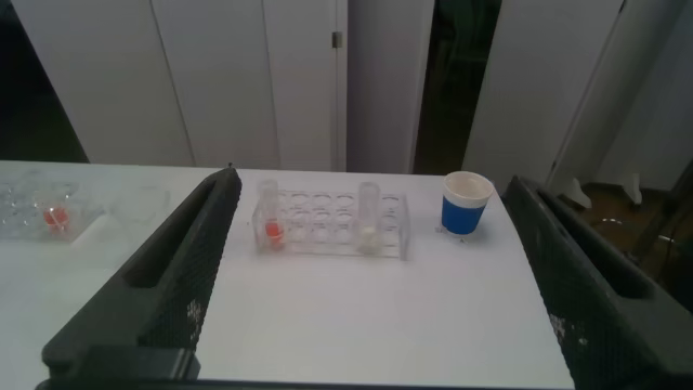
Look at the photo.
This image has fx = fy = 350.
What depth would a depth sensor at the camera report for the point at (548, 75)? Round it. approx. 1.4 m
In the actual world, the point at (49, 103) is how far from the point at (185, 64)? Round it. approx. 2.6 m
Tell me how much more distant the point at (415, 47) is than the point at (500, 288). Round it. approx. 0.6 m
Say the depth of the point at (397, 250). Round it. approx. 0.6 m
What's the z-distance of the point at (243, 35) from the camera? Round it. approx. 1.3 m
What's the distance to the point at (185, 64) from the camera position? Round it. approx. 1.3 m
